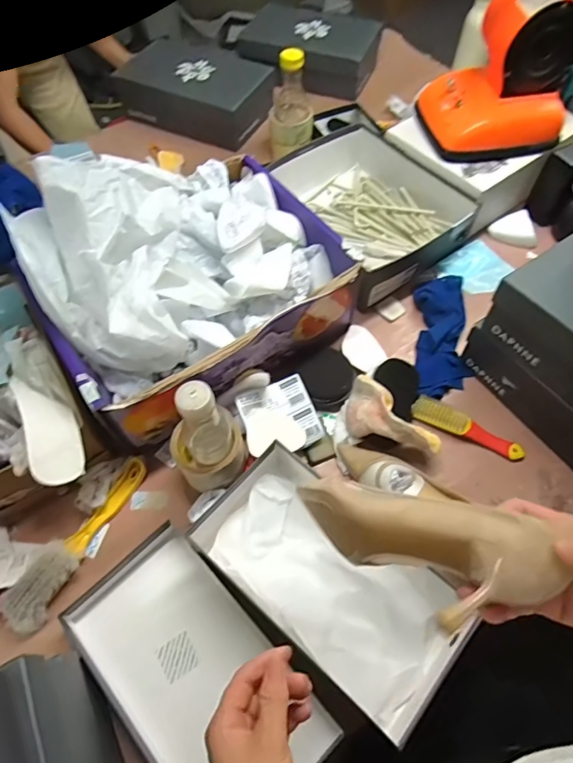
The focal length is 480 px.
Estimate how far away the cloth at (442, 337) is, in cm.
76.4
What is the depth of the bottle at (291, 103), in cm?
94.0
